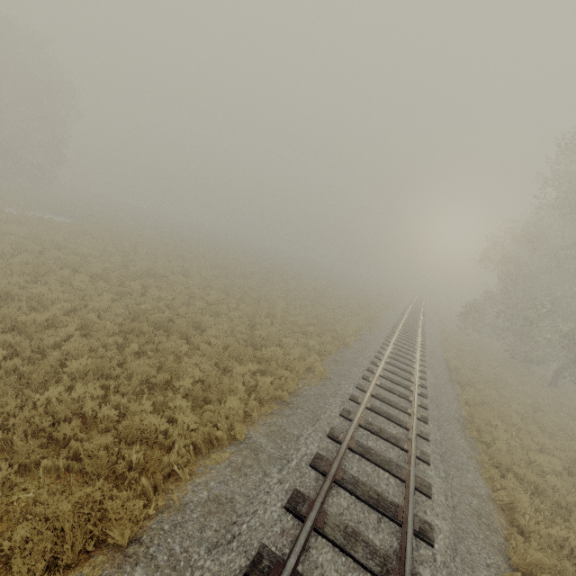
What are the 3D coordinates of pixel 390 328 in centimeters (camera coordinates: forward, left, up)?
(2238, -794, -311)

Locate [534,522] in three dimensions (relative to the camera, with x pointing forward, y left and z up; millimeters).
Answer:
(6945, -5936, -5654)

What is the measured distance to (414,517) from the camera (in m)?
5.52

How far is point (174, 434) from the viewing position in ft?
20.6

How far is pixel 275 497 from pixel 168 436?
107 inches

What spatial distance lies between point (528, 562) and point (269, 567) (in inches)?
203

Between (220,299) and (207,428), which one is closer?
(207,428)

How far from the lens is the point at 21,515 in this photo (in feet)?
14.1

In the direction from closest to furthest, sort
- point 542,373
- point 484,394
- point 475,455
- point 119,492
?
point 119,492 → point 475,455 → point 484,394 → point 542,373

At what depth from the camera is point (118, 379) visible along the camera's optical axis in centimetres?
743

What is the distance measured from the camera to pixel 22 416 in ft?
17.0

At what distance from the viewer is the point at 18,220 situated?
19719 millimetres

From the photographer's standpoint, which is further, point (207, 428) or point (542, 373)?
point (542, 373)

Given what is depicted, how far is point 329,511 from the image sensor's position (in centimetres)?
509

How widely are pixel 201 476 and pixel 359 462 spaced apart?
3.55 meters

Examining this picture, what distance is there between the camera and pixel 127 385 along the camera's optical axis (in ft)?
23.9

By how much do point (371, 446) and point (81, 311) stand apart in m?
10.0

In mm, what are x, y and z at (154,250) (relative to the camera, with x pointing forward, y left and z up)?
(22828, 10594, 2961)

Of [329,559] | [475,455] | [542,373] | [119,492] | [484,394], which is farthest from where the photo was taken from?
[542,373]

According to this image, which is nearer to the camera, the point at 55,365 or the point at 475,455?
the point at 55,365

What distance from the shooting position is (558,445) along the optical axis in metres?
11.7
